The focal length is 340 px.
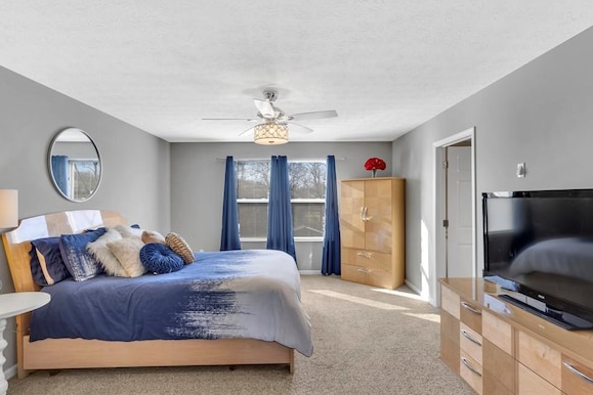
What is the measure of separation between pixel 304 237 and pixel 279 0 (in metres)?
4.87

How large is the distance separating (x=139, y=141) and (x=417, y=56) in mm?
3959

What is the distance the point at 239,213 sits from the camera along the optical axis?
629 cm

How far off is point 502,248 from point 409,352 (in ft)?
4.23

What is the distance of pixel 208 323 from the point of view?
2655 millimetres

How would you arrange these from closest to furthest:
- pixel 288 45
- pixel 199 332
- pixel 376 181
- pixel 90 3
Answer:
1. pixel 90 3
2. pixel 288 45
3. pixel 199 332
4. pixel 376 181

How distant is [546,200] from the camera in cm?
206

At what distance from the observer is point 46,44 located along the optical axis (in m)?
2.21

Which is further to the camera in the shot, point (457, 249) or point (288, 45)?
point (457, 249)

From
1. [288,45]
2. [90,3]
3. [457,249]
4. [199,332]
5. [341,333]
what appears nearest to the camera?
[90,3]

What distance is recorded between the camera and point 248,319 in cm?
265

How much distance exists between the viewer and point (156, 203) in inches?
215

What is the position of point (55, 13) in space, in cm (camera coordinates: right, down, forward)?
(-130, -99, 183)

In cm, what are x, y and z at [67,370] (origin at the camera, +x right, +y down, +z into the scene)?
(-189, 143, 279)

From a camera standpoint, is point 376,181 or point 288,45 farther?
point 376,181

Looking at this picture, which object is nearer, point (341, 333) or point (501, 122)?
point (501, 122)

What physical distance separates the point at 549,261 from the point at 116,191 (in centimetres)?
439

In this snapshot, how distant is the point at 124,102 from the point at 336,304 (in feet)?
11.3

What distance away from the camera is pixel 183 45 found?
87.9 inches

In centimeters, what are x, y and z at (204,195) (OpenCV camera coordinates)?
(-166, -3, 613)

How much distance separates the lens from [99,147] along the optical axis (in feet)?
12.8

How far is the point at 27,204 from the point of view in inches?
112

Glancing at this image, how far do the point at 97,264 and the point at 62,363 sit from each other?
31.2 inches
